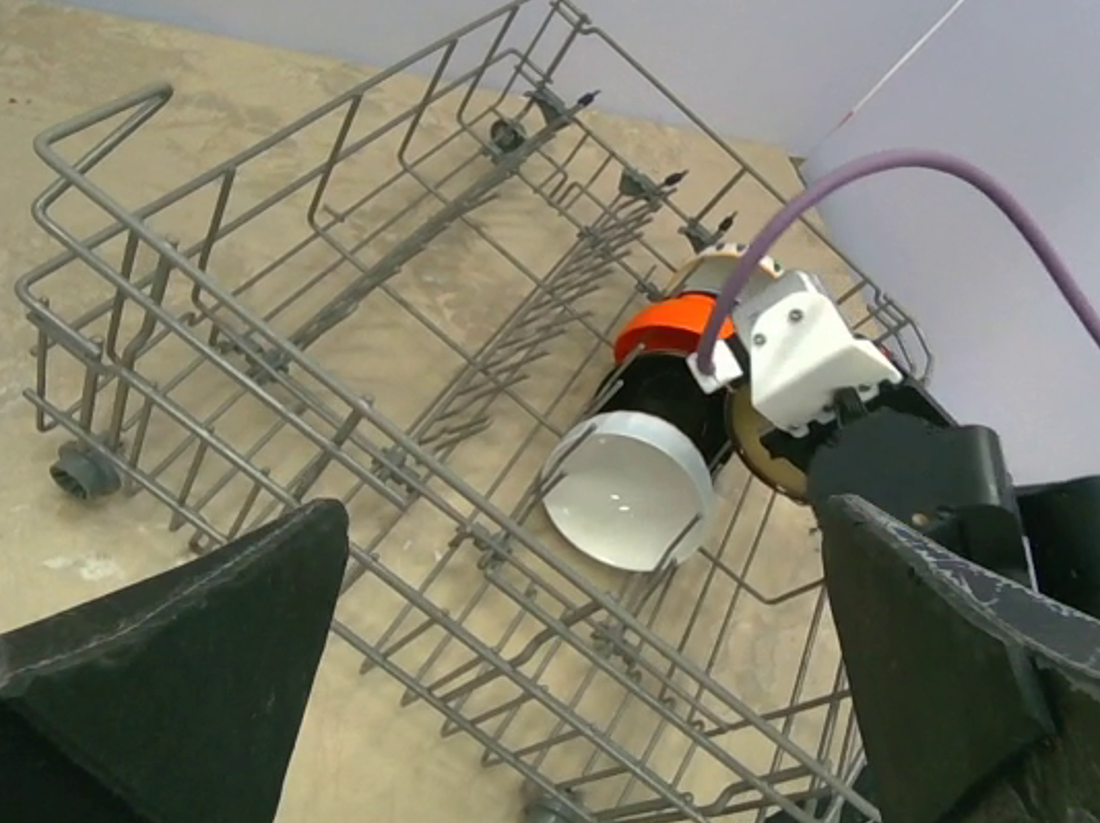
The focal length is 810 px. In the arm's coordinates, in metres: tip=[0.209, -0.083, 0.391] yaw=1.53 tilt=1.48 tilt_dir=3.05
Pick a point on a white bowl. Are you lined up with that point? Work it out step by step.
White bowl: pixel (632, 485)
Going straight down, the gripper lands at: (234, 806)
Offset right in the image ≈ 0.187 m
Offset up in the image ≈ 0.198 m
Image right, in the arm's axes = (cos(yaw), sin(yaw)) = (cos(1.53), sin(1.53)) = (0.041, 0.999)
Image up, in the arm's axes = (-sin(yaw), cos(yaw)) = (-0.999, 0.041)
Move = offset right · image right + offset up · image up = 0.187 · (0.041, 0.999) + 0.198 · (-0.999, 0.041) = (-0.190, 0.195) m
Goal = tip + move = (0.209, -0.083) + (-0.190, 0.195) = (0.019, 0.112) m
Distance to move = √((-0.190)² + 0.195²) = 0.272 m
Lined up (within 0.02 m)? 0.272 ≥ 0.02, so no
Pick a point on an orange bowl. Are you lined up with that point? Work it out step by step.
Orange bowl: pixel (669, 328)
Going straight down, the gripper lands at: (234, 806)
Offset right in the image ≈ 0.195 m
Offset up in the image ≈ 0.309 m
Image right, in the arm's axes = (cos(yaw), sin(yaw)) = (cos(1.53), sin(1.53)) = (0.041, 0.999)
Image up, in the arm's axes = (-sin(yaw), cos(yaw)) = (-0.999, 0.041)
Move = offset right · image right + offset up · image up = 0.195 · (0.041, 0.999) + 0.309 · (-0.999, 0.041) = (-0.301, 0.207) m
Goal = tip + move = (0.209, -0.083) + (-0.301, 0.207) = (-0.092, 0.124) m
Distance to move = √((-0.301)² + 0.207²) = 0.365 m
Lined up (within 0.02 m)? 0.365 ≥ 0.02, so no
